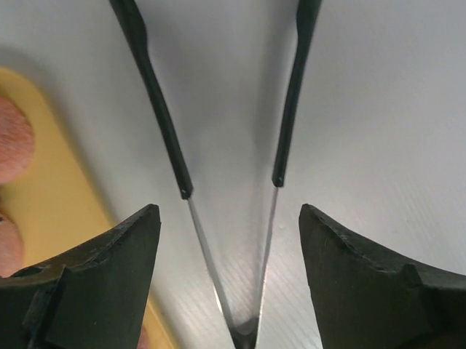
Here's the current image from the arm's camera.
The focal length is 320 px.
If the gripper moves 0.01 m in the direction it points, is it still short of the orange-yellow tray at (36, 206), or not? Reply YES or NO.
YES.
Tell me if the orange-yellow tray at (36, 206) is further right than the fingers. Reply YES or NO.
NO.
